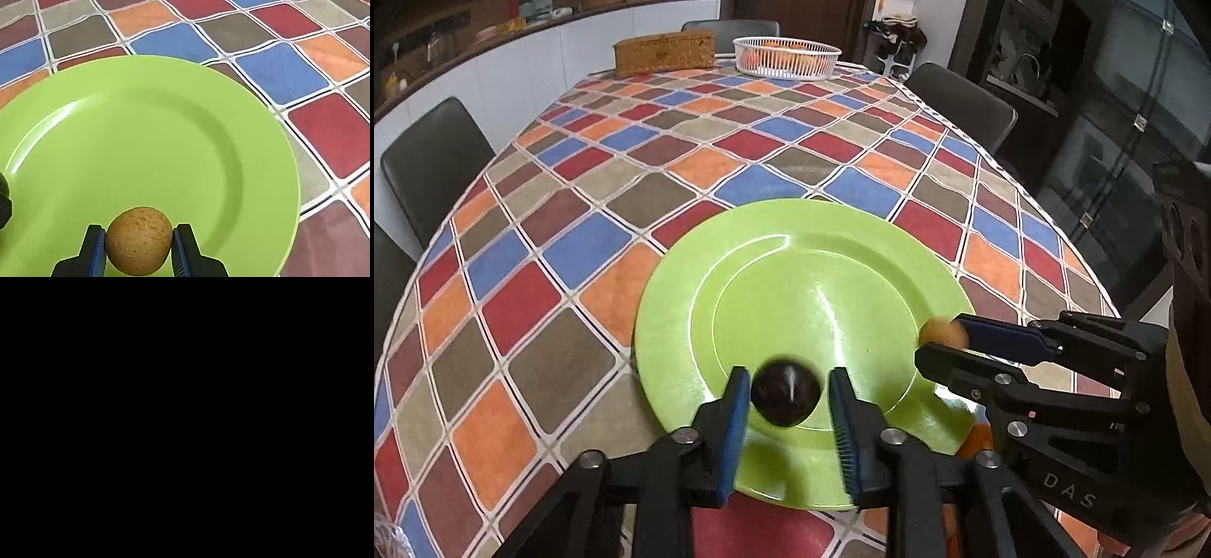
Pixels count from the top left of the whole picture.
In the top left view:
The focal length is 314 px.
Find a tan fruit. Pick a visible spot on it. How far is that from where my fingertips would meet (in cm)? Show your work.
Where the fingertips would meet: pixel (141, 235), depth ≈ 12.9 cm
Tan fruit: pixel (138, 240), depth ≈ 10.6 cm
Forward = object depth − fingertip depth = 10.6 − 12.9 = -2.3 cm
Right of the fingertips ≈ -0.1 cm
Down from the fingertips ≈ -0.5 cm
Distance = √(forward² + right² + down²) = √((-2.3)² + (-0.1)² + (-0.5)²) = 2.4 cm
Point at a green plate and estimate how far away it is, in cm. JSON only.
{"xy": [134, 124], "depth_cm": 22.1}
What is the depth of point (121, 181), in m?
0.194
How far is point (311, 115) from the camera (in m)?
0.217
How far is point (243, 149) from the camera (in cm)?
18.7
